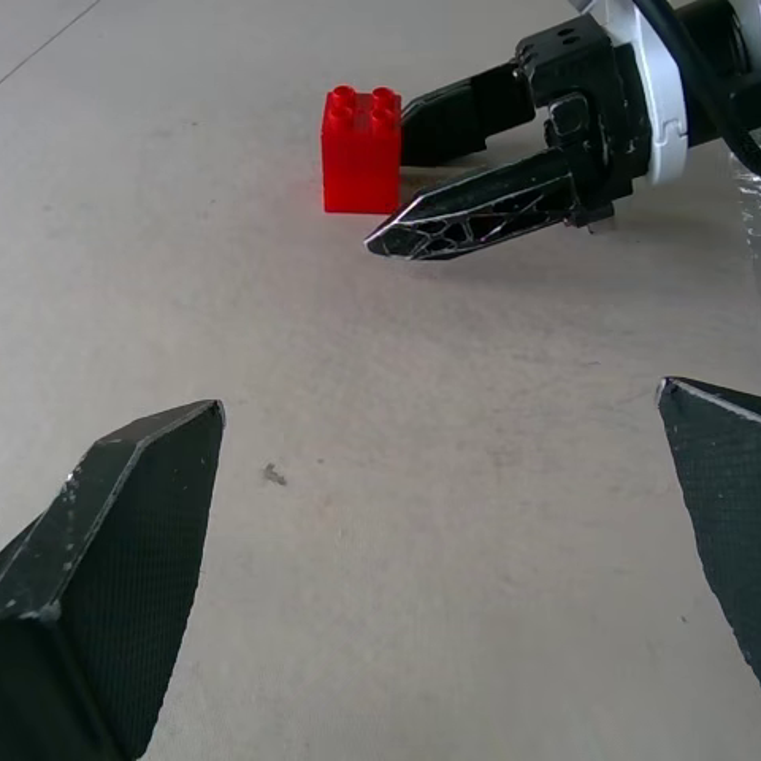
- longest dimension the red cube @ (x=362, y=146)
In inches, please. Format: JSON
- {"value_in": 1.9}
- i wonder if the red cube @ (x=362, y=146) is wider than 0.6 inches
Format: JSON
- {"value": true}
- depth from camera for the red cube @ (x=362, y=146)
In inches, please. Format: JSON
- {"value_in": 9.4}
